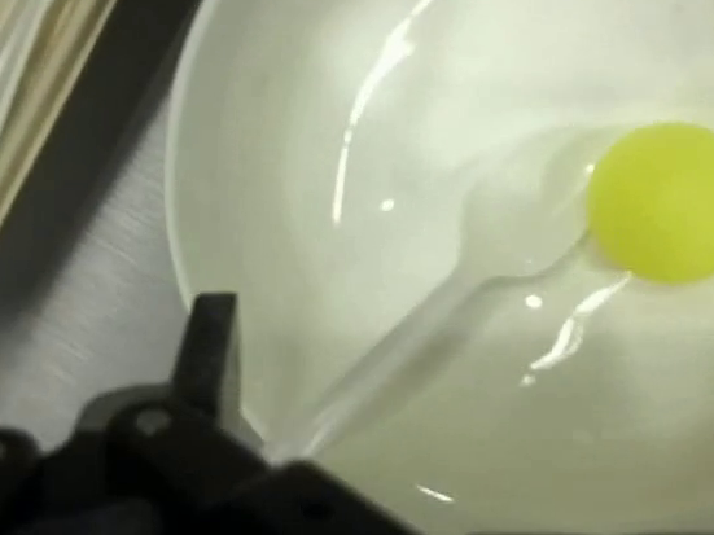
spatial distance pixel x=193, y=115 to the spoon located at x=430, y=320 = 0.076 metres.
pixel x=384, y=204 distance from pixel x=591, y=29 = 0.071 metres.
pixel x=0, y=264 range from camera = 0.316 metres.
sensor-to-spoon located at x=430, y=320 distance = 0.236 metres.
Distance (pixel x=627, y=115, pixel x=0, y=264) = 0.206 metres.
pixel x=591, y=29 camera distance = 0.249 metres.
line length pixel x=588, y=495 to pixel x=701, y=157 = 0.087 metres.
